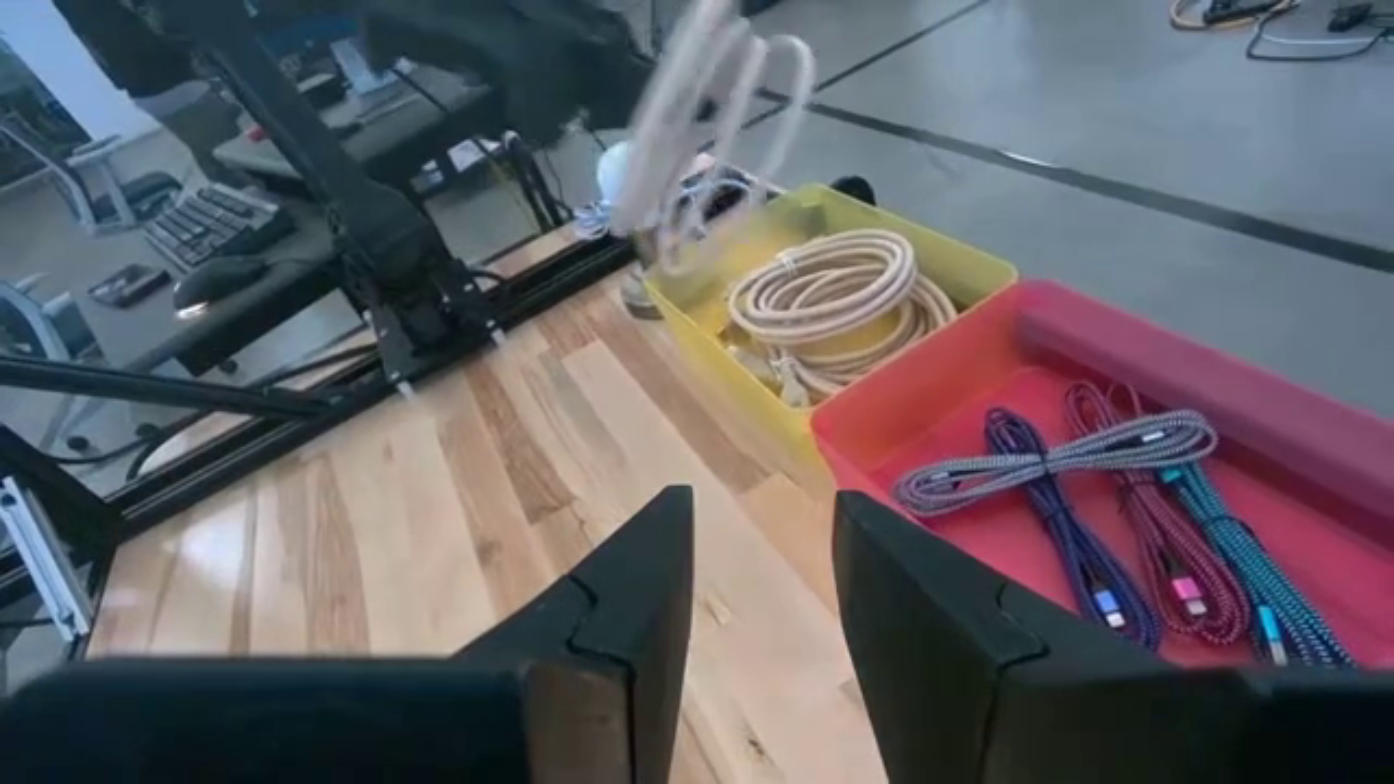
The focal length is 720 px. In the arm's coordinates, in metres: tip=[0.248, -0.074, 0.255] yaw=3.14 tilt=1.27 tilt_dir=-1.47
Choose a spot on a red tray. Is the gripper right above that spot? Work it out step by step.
Red tray: pixel (1299, 469)
Going straight down, the gripper lands: below the image
Offset right in the image ≈ 0.224 m
Offset up in the image ≈ 0.179 m
Image right, in the arm's axes = (cos(yaw), sin(yaw)) = (cos(3.14), sin(3.14)) = (-1.000, 0.002)
Image up, in the arm's axes = (-sin(yaw), cos(yaw)) = (-0.002, -1.000)
Move = offset right · image right + offset up · image up = 0.224 · (-1.000, 0.002) + 0.179 · (-0.002, -1.000) = (-0.224, -0.179) m
Goal = tip + move = (0.248, -0.074) + (-0.224, -0.179) = (0.024, -0.253) m
Length of the move = √((-0.224)² + (-0.179)²) = 0.287 m
Lined up (within 0.02 m)? 0.287 ≥ 0.02, so no
